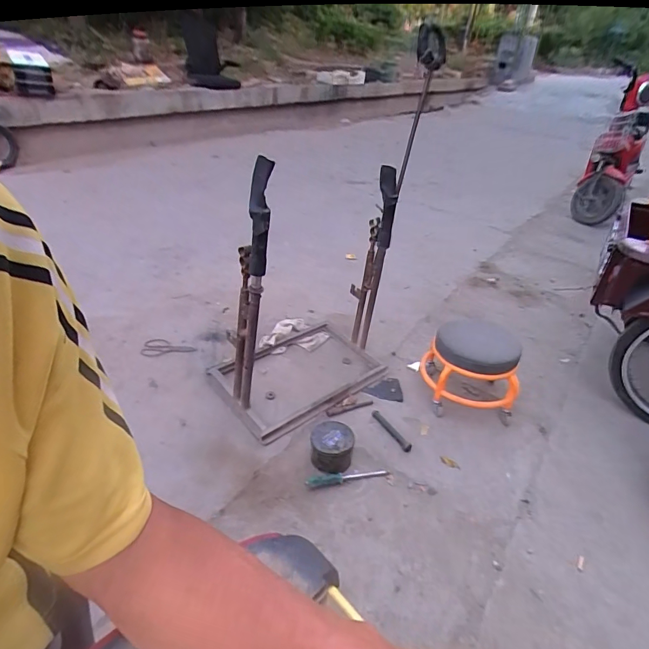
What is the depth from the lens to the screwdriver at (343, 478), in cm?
116.3
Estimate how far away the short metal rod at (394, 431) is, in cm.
130.8
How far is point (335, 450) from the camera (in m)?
1.155
